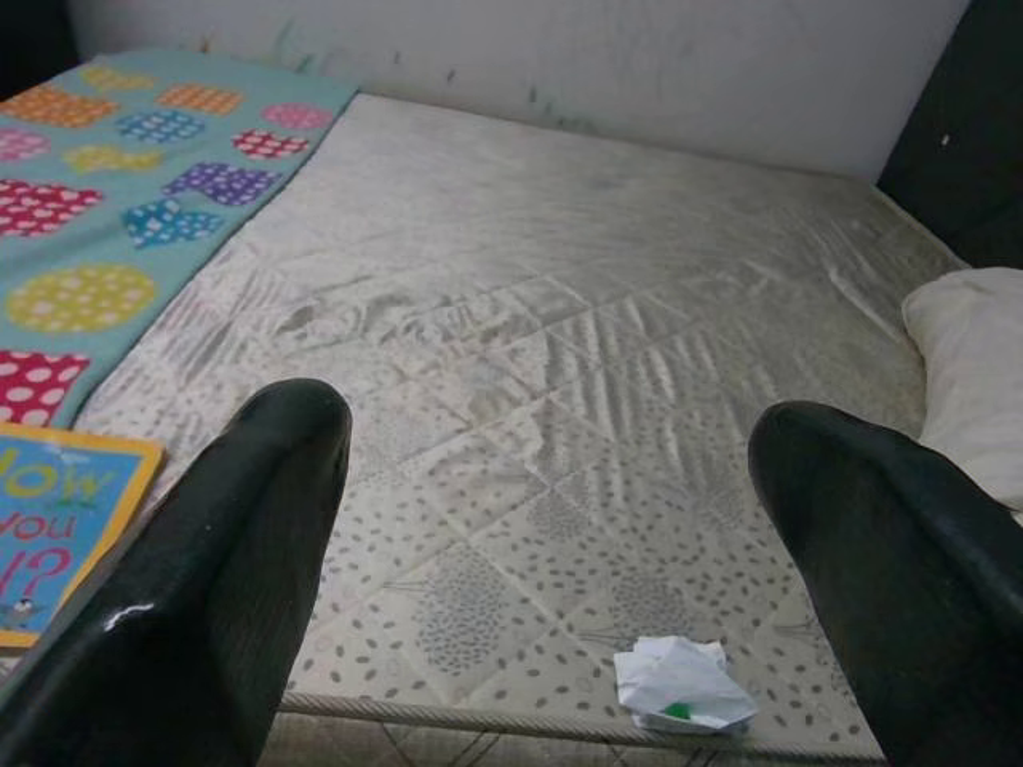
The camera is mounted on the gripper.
Tell me if the tissue is wider than 40 millimetres. Answer in JSON.
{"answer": true}
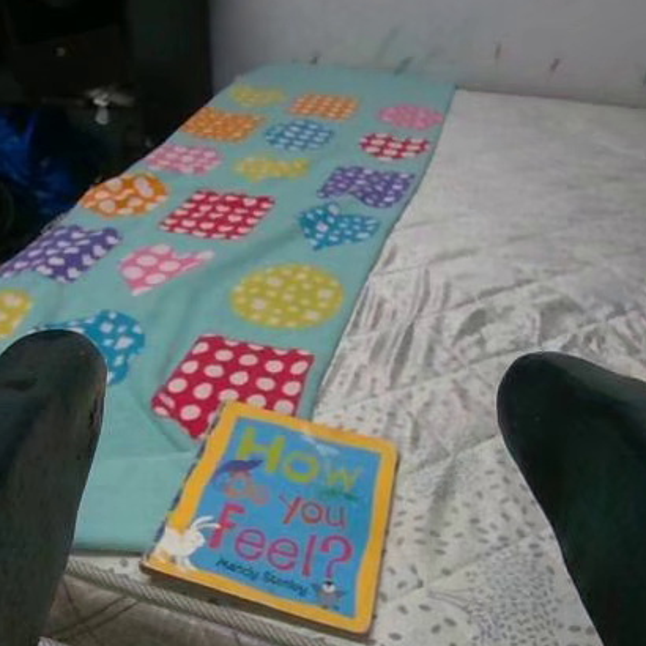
Tell me if the book is wider than 80 millimetres. Answer in JSON.
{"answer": true}
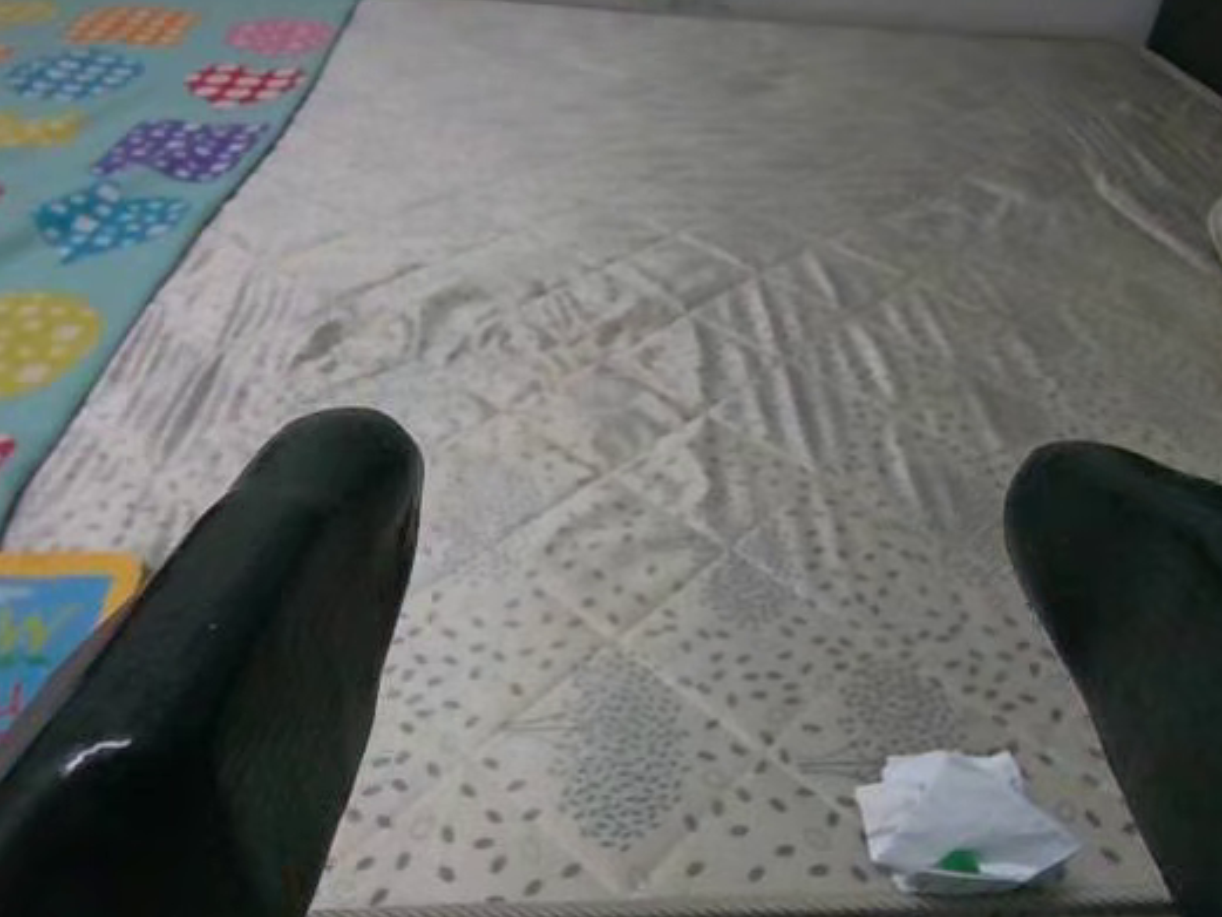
Tell me if the paper wad is wider than 55 millimetres. Answer in JSON.
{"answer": true}
